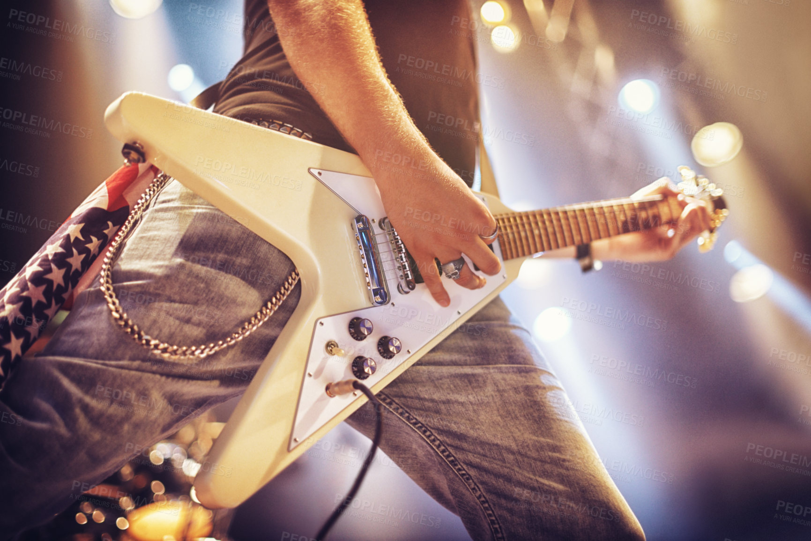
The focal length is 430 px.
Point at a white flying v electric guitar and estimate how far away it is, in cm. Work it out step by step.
Position in the image: (338, 272)
Edges: (124, 141), (708, 248)
Size in pixels = √((708 - 124)² + (248 - 141)²) = 594 px
Real size ≈ 72.8 cm
Distance from the camera = focal length · real size / size in pixels = 430 · 72.8 / 594 = 52.7 cm
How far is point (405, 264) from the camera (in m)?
0.597
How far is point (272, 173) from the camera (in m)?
0.522
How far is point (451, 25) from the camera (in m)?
0.808
